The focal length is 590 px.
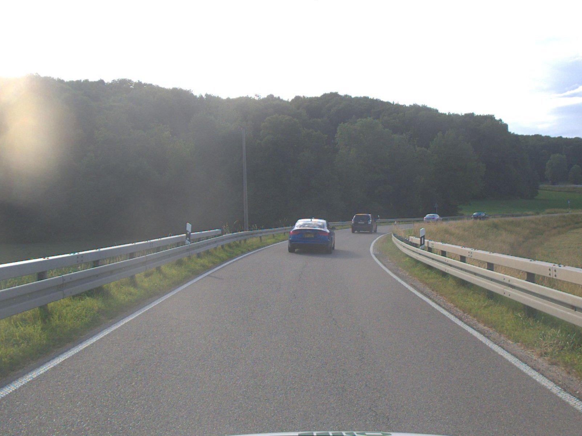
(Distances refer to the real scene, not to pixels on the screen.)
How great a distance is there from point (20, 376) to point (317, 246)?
56.7 ft

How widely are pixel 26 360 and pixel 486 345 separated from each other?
557 centimetres

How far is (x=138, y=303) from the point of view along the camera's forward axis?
10.6m

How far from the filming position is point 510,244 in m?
78.3

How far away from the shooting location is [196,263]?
56.4 ft

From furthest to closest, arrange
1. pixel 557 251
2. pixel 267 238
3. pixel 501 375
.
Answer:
pixel 557 251, pixel 267 238, pixel 501 375

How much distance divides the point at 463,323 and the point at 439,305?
1959 millimetres

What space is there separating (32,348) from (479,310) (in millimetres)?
6827

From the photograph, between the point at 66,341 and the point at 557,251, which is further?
the point at 557,251

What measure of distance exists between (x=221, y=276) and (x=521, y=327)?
8872mm

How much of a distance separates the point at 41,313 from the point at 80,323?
125cm

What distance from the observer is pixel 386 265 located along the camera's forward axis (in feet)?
66.8

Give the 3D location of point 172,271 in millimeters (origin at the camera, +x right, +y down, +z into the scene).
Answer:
(-2939, 1265, 14677)

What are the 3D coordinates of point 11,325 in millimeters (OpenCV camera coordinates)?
(-3118, 1150, 6695)

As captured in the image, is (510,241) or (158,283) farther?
(510,241)

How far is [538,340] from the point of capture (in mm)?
7427

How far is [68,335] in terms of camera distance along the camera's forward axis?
7.88 meters

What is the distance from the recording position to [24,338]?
756 cm

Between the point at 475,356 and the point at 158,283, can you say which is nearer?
the point at 475,356

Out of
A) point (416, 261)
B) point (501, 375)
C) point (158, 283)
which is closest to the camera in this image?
point (501, 375)

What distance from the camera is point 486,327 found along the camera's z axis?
871 centimetres

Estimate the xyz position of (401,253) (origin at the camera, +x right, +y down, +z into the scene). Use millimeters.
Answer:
(4502, 1359, 23764)

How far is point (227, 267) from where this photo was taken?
1797cm
